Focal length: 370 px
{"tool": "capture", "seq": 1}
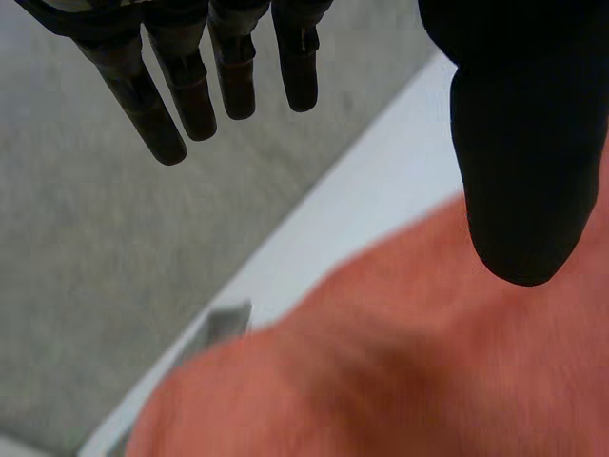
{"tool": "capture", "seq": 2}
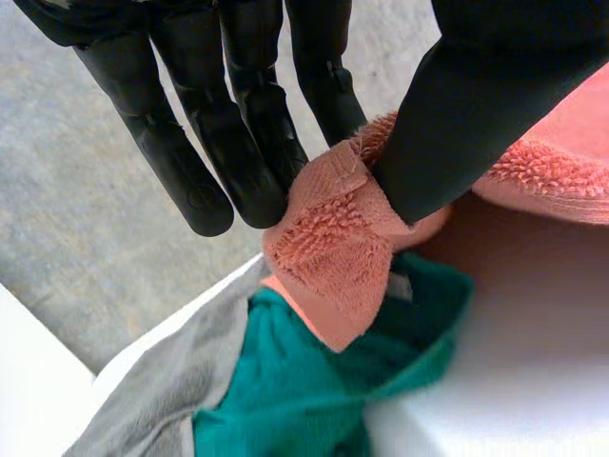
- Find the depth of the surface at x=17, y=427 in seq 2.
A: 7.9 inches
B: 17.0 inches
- B: 17.0 inches
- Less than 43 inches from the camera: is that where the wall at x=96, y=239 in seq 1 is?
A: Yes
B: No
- A: Yes
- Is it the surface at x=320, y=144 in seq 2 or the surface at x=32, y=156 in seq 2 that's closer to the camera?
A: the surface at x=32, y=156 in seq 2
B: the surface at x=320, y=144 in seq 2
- A: the surface at x=32, y=156 in seq 2
